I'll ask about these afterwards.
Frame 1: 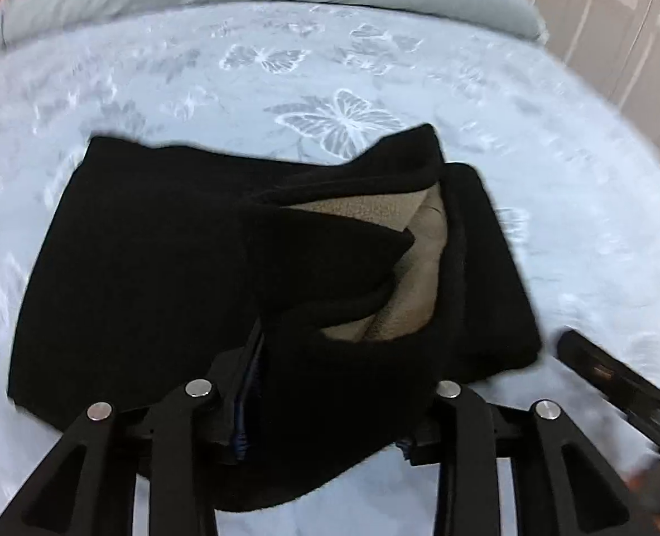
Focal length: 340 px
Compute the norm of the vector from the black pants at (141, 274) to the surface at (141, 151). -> Straight line: 4.7 in.
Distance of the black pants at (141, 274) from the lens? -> Roughly 7.5 in.
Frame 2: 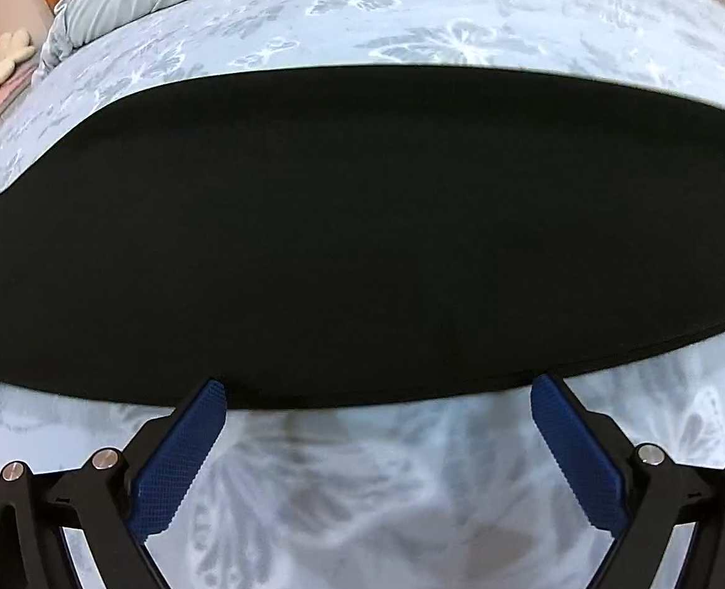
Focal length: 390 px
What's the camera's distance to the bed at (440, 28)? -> 11.1 in from the camera.
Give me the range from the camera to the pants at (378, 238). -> Depth: 6.3 in.
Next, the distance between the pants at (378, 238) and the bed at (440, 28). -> About 10.1 in, straight-line.
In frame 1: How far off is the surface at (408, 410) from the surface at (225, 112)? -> Roughly 14.4 in in a straight line.
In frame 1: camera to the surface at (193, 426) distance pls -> I'd estimate 2.6 in.
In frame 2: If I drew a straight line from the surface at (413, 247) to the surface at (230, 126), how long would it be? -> Roughly 5.9 in.
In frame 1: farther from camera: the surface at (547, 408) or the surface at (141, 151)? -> The surface at (141, 151) is farther.
